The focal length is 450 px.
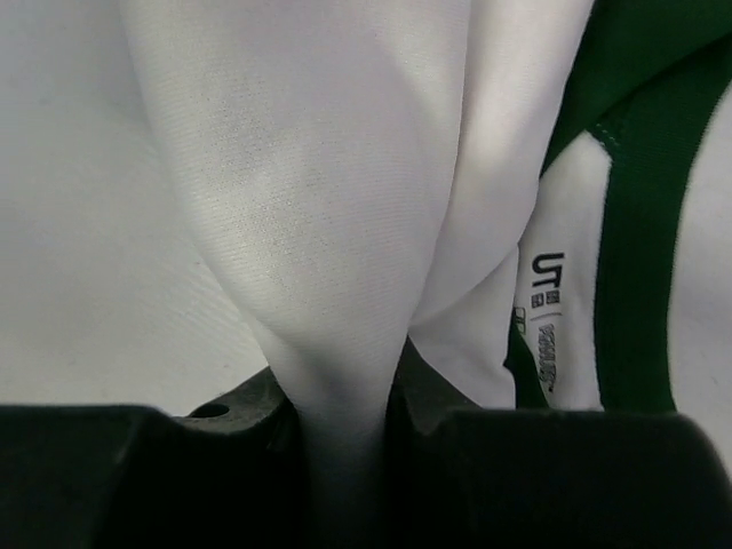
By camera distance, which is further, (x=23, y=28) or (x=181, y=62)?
(x=23, y=28)

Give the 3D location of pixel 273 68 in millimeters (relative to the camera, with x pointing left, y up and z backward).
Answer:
(16, 32, -71)

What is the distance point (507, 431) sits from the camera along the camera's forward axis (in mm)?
33

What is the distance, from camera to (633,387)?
5.61 inches

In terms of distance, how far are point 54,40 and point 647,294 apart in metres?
0.223

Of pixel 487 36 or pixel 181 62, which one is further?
pixel 487 36

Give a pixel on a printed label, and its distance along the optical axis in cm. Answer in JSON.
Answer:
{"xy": [548, 320], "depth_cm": 14.0}

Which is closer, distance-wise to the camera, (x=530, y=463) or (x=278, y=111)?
(x=530, y=463)

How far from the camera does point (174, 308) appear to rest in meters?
0.183

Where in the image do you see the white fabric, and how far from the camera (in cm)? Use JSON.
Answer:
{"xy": [308, 206], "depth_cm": 7.2}

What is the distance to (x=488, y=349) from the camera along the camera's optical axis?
13.0cm

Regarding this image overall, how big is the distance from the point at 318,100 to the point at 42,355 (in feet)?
0.670

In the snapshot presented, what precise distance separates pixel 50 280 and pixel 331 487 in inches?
6.88

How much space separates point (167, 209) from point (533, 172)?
133 millimetres

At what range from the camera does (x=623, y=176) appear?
13.1 cm

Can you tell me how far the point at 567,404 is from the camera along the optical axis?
5.68 inches

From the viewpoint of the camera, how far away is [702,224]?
5.34 inches

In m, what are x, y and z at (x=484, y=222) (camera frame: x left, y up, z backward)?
(-0.028, 0.013, -0.116)

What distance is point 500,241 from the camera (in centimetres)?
12.0
